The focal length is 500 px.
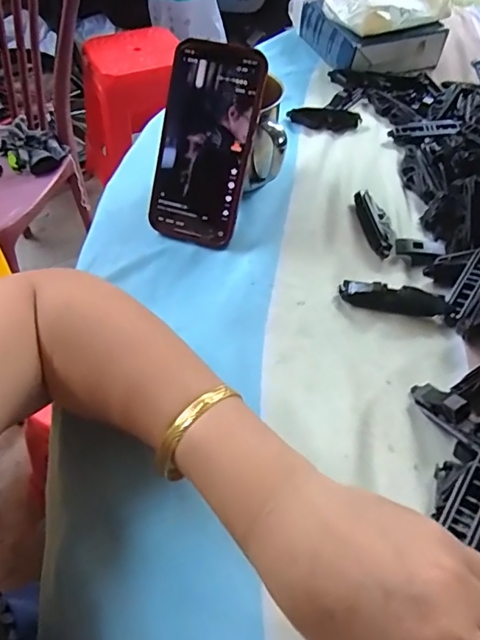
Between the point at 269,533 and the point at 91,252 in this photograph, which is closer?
the point at 269,533

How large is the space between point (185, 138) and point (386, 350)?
234 mm

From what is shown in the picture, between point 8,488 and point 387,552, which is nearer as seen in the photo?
point 387,552

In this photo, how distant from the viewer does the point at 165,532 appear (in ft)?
0.914

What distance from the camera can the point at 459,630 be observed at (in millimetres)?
206

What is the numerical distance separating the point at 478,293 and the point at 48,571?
1.121 feet

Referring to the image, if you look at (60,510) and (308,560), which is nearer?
(308,560)

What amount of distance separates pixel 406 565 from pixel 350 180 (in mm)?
366

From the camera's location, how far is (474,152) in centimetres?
46.3

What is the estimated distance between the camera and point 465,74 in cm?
63.7

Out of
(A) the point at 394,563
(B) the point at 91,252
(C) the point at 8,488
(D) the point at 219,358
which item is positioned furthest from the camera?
(C) the point at 8,488

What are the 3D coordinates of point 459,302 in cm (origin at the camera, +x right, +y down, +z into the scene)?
(16.6, -1.5, 38.6)

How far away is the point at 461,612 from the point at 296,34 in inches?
27.55

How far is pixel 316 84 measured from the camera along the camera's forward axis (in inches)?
24.26

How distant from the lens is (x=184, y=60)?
380mm

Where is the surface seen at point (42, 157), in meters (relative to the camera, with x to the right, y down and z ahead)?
(-0.472, -0.387, 1.137)

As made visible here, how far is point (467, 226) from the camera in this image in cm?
43.5

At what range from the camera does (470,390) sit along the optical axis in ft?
1.106

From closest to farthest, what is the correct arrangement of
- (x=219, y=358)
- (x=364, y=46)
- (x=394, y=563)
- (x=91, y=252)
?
(x=394, y=563), (x=219, y=358), (x=91, y=252), (x=364, y=46)

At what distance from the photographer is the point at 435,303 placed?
379mm

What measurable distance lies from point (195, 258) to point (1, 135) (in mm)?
1083

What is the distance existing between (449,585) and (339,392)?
0.144 meters

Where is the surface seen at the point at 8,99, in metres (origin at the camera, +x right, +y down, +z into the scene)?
(-0.957, -0.912, 1.935)
